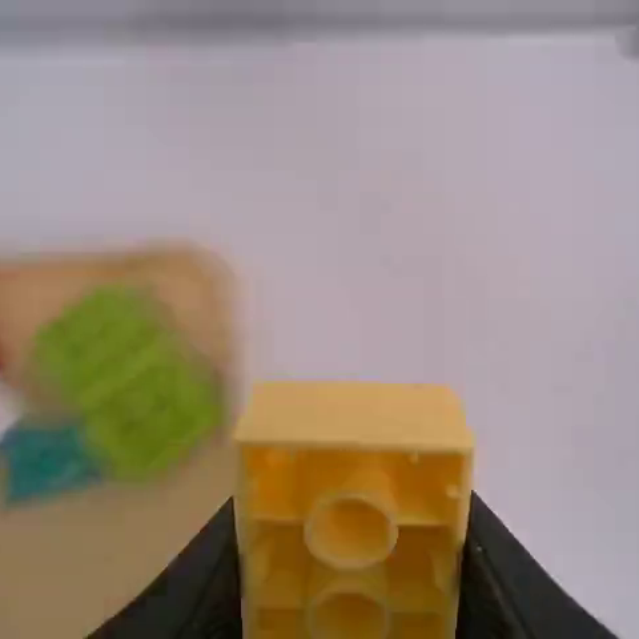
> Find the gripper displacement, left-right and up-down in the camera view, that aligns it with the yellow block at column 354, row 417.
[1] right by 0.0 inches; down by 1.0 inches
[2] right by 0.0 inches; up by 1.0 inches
[2]
